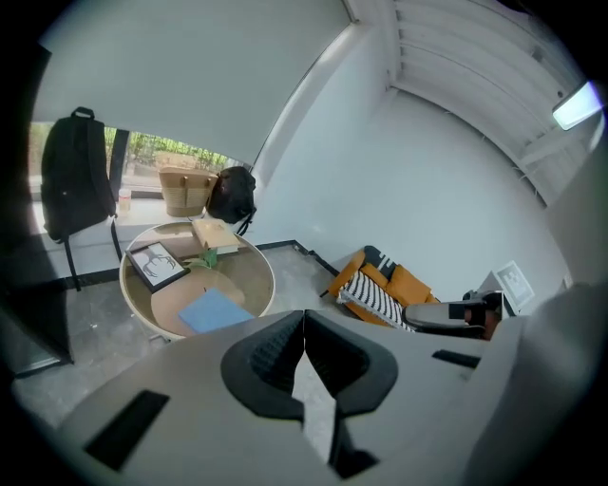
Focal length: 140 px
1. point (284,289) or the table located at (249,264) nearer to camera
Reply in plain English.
Checking point (284,289) against the table located at (249,264), the one with less depth is the table located at (249,264).
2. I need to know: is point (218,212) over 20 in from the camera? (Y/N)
Y.
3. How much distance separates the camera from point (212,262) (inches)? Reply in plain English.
In this image, the depth of point (212,262) is roughly 20.9 in.
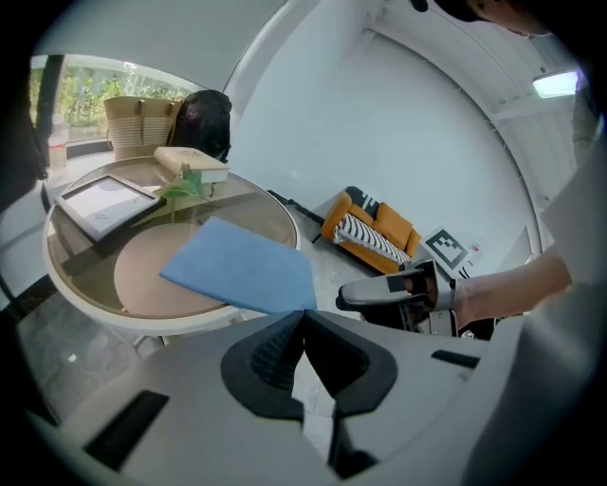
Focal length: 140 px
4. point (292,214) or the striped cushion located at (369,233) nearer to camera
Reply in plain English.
Checking point (292,214) against the striped cushion located at (369,233), the one with less depth is the striped cushion located at (369,233).
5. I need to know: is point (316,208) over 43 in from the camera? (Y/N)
Y.
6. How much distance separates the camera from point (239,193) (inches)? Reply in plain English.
In this image, the depth of point (239,193) is roughly 17.7 in.
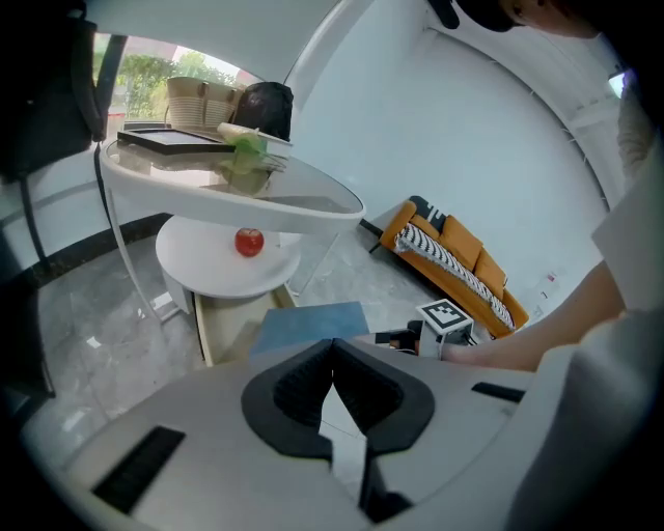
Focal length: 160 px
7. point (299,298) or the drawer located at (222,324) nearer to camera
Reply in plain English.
Checking point (299,298) against the drawer located at (222,324), the one with less depth is the drawer located at (222,324).
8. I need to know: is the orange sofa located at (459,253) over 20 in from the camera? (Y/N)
Y.
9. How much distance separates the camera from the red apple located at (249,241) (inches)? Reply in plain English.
In this image, the depth of the red apple located at (249,241) is roughly 15.2 in.
